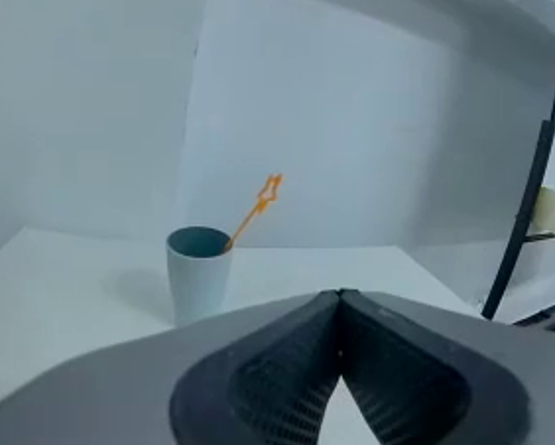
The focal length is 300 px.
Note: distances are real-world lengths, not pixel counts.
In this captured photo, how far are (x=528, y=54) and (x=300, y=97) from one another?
0.921 metres

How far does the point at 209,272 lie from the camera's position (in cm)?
34.7

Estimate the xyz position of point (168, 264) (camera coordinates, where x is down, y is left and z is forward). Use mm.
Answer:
(51, 127, 352)

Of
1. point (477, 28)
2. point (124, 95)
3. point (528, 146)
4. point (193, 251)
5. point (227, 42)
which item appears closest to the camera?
point (193, 251)

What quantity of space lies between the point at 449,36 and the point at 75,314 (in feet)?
3.470

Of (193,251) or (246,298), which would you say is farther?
(246,298)

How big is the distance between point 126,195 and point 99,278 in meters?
0.157

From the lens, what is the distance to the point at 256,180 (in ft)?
2.445

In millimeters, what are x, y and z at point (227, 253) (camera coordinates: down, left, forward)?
(36, 58, 353)

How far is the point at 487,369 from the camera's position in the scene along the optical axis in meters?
0.053

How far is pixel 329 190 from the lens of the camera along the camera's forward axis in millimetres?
796

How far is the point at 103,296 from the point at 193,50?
40.2 cm

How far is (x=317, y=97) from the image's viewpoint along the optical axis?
684mm

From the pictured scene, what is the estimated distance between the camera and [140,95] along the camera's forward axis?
0.460 meters

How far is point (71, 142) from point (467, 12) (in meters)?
1.083

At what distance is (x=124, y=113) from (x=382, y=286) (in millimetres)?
549

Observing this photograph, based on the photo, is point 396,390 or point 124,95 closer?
point 396,390

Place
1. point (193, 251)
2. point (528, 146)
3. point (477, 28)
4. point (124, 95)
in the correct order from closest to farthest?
point (193, 251) < point (124, 95) < point (477, 28) < point (528, 146)

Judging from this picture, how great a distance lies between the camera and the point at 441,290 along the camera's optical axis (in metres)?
0.537

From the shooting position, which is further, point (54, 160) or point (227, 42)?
point (227, 42)

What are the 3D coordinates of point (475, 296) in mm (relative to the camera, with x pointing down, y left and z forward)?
(368, -850, 1160)

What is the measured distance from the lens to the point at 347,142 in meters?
0.749

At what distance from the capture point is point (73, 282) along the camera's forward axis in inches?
16.41
